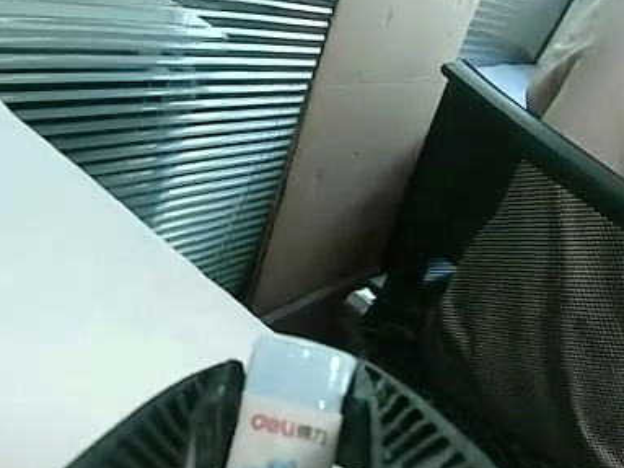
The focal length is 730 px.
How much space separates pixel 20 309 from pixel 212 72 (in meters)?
0.625

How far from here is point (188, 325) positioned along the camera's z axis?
478mm

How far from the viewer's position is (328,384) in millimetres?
128

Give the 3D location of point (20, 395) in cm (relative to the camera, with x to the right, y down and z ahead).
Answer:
(-15.3, 8.5, 38.3)

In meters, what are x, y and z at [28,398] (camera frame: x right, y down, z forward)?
(-0.149, 0.086, 0.383)

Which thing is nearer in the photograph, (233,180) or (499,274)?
(499,274)

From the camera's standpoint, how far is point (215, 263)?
48.72 inches

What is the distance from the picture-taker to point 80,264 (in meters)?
0.481

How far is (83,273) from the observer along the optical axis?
1.565 ft

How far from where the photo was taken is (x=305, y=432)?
0.125 metres

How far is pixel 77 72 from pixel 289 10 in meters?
0.348

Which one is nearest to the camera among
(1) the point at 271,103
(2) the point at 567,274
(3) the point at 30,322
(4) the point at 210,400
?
(4) the point at 210,400

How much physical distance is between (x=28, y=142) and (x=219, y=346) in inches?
9.35

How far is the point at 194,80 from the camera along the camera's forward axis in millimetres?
978

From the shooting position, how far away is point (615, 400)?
70.3 cm

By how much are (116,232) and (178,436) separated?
43.4 centimetres

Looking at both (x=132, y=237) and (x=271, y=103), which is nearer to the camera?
(x=132, y=237)

